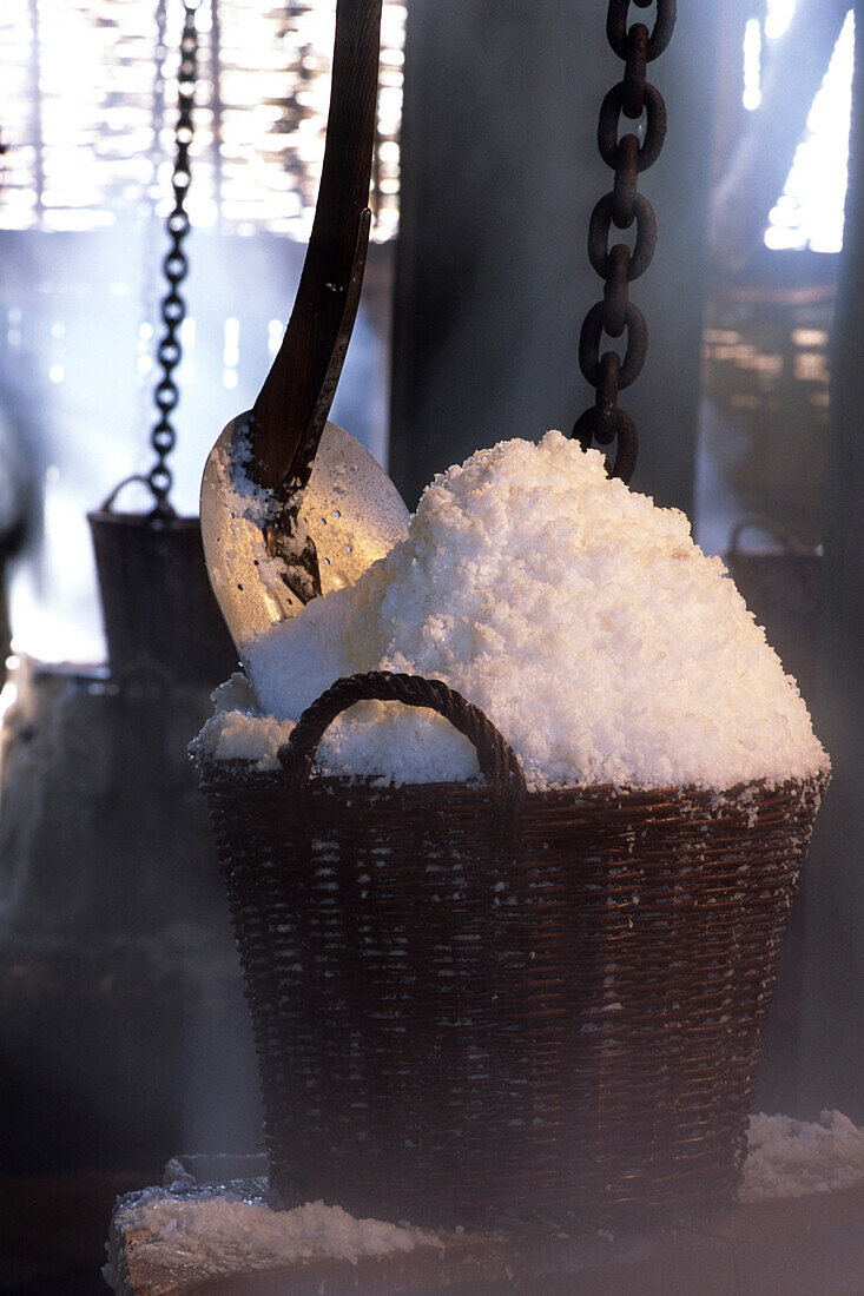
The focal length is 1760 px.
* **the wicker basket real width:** 38cm
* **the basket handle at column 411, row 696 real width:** 15cm
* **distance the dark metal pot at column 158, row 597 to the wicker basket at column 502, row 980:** 166cm
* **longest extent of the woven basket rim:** 44cm
